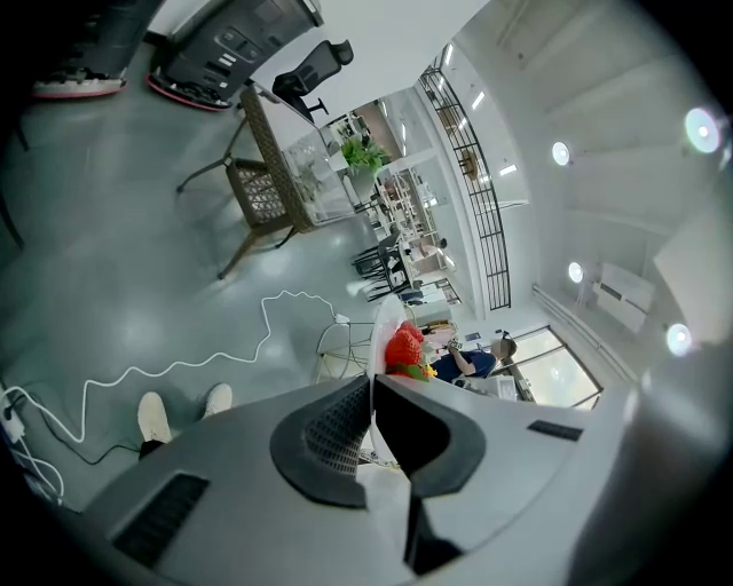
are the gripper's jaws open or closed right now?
closed, or very nearly
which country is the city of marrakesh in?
marrakesh is in morocco.
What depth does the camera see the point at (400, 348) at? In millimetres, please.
131 mm.
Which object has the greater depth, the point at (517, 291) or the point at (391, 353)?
The point at (517, 291).
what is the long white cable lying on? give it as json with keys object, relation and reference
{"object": "white cable", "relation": "on", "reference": "floor"}
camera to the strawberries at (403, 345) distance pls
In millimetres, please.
131 mm.
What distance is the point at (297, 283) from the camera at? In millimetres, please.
1317 mm.
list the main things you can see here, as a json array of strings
["red strawberry-like objects", "woven chair", "glass-topped table", "black office chair", "white cable", "green plant", "person in a dark blue top", "pair of light shoes", "ceiling lights", "black railing"]
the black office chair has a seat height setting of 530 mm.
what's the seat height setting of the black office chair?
530 mm
